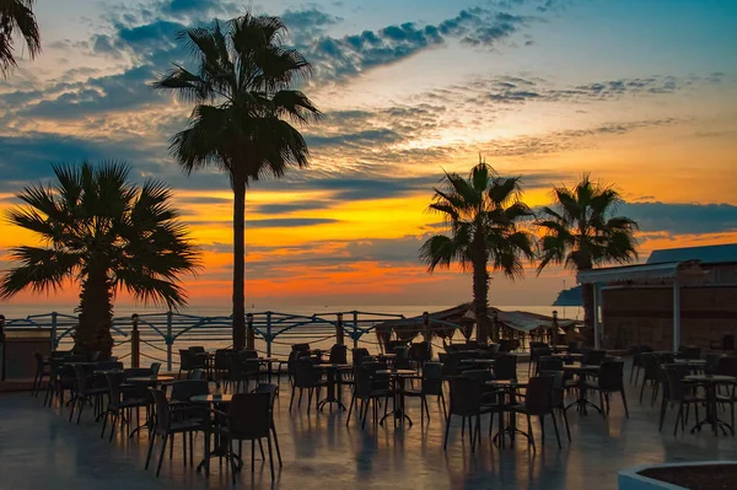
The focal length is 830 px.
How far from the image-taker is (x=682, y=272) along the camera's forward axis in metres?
18.0

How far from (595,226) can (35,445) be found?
20.1m

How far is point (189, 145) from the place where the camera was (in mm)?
18844

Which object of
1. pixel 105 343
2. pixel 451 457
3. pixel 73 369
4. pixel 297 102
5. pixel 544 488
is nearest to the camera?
pixel 544 488

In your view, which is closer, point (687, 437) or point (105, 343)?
point (687, 437)

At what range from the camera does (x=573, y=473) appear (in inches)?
335

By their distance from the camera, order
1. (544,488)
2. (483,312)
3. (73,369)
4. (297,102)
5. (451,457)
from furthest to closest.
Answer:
(483,312) → (297,102) → (73,369) → (451,457) → (544,488)

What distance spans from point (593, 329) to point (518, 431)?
53.6 ft

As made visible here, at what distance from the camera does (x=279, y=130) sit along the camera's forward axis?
63.3 feet

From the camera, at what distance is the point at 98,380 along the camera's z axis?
13.0 meters

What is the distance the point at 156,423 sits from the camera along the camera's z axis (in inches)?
358

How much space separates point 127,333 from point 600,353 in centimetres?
1045

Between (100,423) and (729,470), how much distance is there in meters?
8.98

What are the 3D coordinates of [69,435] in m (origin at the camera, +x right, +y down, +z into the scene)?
(-4.07, 2.59, 11.35)

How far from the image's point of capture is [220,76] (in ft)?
63.9

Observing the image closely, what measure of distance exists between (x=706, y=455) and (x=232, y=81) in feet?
45.0

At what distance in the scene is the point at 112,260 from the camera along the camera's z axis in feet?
53.2

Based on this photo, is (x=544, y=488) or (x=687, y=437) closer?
(x=544, y=488)

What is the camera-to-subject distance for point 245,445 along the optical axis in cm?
1024

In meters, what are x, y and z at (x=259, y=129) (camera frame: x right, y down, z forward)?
(-2.49, -2.64, 19.09)

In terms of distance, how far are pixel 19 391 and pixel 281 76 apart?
895cm

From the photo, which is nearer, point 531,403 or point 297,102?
point 531,403

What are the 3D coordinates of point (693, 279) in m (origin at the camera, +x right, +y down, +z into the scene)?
(7.30, 0.77, 18.75)
